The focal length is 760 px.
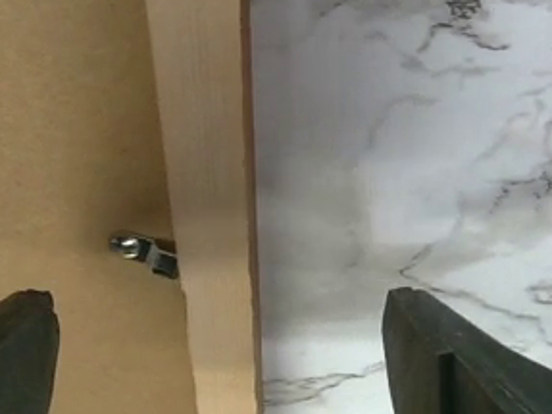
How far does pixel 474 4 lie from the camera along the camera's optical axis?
136 mm

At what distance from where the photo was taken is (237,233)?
15.0 centimetres

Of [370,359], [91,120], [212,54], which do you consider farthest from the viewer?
[370,359]

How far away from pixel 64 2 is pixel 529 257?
11.5 cm

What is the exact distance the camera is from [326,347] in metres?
0.197

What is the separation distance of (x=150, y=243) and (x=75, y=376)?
5.6cm

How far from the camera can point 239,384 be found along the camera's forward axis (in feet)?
0.592

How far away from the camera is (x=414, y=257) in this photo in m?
0.176

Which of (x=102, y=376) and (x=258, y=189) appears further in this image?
(x=102, y=376)

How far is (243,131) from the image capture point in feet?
0.444

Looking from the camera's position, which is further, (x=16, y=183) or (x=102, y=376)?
(x=102, y=376)

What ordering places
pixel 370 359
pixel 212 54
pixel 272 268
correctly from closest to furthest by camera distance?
pixel 212 54 → pixel 272 268 → pixel 370 359

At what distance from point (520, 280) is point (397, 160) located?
0.154 feet

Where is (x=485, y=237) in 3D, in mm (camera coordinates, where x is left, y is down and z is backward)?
(-47, 7, -171)

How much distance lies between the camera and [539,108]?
14.9cm

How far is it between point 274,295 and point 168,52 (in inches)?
3.00

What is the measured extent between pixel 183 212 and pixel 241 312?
2.8cm

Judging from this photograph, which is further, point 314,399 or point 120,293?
point 314,399

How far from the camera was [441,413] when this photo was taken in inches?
4.40

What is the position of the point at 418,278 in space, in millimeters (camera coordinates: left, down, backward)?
(-34, 17, -180)

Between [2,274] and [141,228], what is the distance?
0.124ft

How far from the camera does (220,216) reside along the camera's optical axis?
0.485ft

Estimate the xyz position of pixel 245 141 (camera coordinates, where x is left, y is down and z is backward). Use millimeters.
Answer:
(6, -12, -138)
